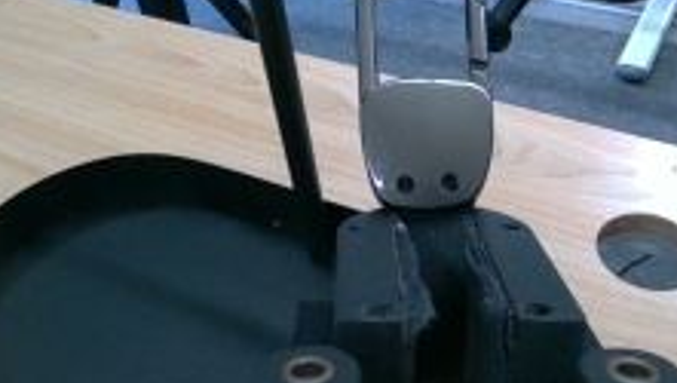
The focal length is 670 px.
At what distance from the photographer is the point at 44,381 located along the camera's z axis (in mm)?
294

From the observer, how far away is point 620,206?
33.7cm

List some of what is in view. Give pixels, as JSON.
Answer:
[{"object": "key ring", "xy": [427, 90]}]

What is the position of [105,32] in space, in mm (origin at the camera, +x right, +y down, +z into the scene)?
(-172, -117, 509)

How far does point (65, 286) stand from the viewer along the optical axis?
0.33m

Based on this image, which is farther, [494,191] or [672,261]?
[494,191]

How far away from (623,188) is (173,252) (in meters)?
0.24

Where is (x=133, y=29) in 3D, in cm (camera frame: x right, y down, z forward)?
(-15.1, -12.0, 50.8)

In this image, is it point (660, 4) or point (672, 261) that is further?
point (660, 4)

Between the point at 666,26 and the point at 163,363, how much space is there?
1569 mm

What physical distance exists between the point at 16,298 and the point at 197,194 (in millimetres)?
100

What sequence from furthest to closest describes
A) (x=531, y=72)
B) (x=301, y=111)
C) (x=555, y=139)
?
(x=531, y=72), (x=555, y=139), (x=301, y=111)

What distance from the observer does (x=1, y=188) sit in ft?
1.28

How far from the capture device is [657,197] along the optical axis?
34.0 cm

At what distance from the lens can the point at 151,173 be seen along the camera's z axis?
35.6 cm

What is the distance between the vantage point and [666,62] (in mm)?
1494

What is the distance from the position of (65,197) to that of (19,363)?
9.0cm

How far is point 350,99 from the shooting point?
16.70 inches
